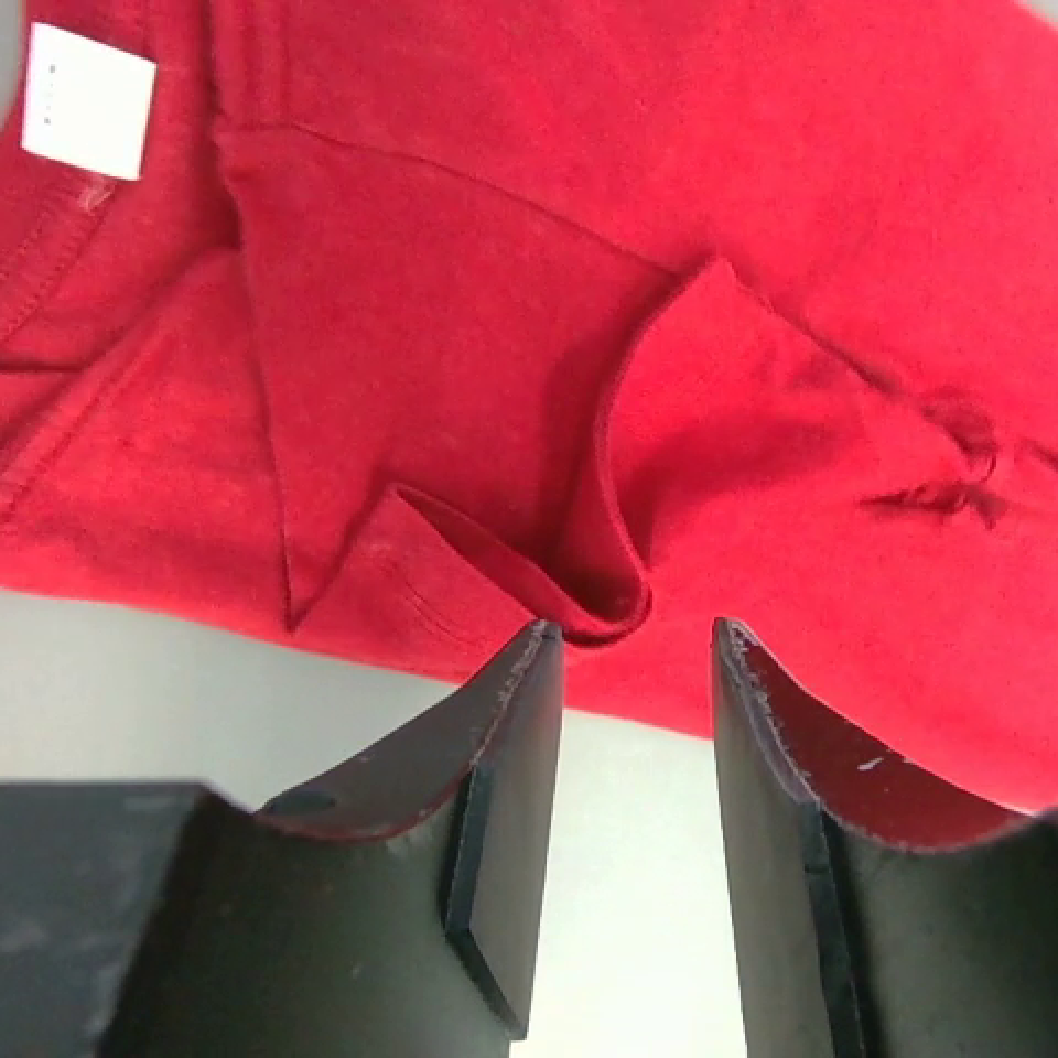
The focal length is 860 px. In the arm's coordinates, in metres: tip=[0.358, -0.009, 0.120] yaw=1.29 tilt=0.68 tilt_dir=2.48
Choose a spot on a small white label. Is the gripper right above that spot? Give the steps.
Small white label: pixel (84, 89)
Where the gripper would land: (541, 518)
Error right in the picture ≈ -0.096 m
Error up in the picture ≈ 0.103 m
Picture right, in the arm's axes = (cos(yaw), sin(yaw)) = (cos(1.29), sin(1.29)) = (0.277, 0.961)
Picture up, in the arm's axes = (-sin(yaw), cos(yaw)) = (-0.961, 0.277)
Move = error right × picture right + error up × picture up = -0.096 × (0.277, 0.961) + 0.103 × (-0.961, 0.277) = (-0.126, -0.064) m
Goal = tip + move = (0.358, -0.009) + (-0.126, -0.064) = (0.232, -0.073) m
Distance to move = √((-0.126)² + (-0.064)²) = 0.141 m
Lined up (within 0.02 m)? 0.141 ≥ 0.02, so no
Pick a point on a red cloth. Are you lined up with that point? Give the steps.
Red cloth: pixel (845, 325)
Where the gripper would land: (541, 518)
Error right in the picture ≈ 0.085 m
Error up in the picture ≈ 0.051 m
Picture right, in the arm's axes = (cos(yaw), sin(yaw)) = (cos(1.29), sin(1.29)) = (0.277, 0.961)
Picture up, in the arm's axes = (-sin(yaw), cos(yaw)) = (-0.961, 0.277)
Move = error right × picture right + error up × picture up = 0.085 × (0.277, 0.961) + 0.051 × (-0.961, 0.277) = (-0.025, 0.096) m
Goal = tip + move = (0.358, -0.009) + (-0.025, 0.096) = (0.333, 0.087) m
Distance to move = √((-0.025)² + 0.096²) = 0.099 m
Lined up (within 0.02 m)? 0.099 ≥ 0.02, so no
